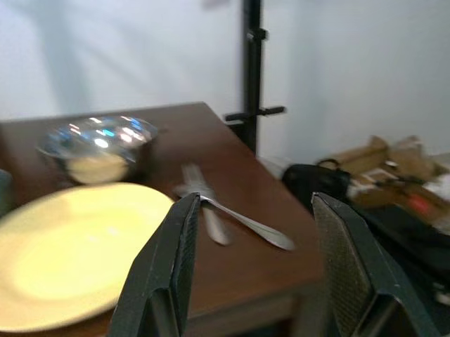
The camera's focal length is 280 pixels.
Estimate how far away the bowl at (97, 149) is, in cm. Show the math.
Physical size ≈ 14.5 cm
Edge pixels: (43, 155), (151, 144)
Size in pixels = √((151 - 43)² + (155 - 144)²) = 109 px
Depth = focal length · physical size / size in pixels = 280 · 14.5 / 109 = 37.2 cm
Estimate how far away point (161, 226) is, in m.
0.086
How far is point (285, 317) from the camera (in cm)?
27.6
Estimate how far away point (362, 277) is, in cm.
7.0
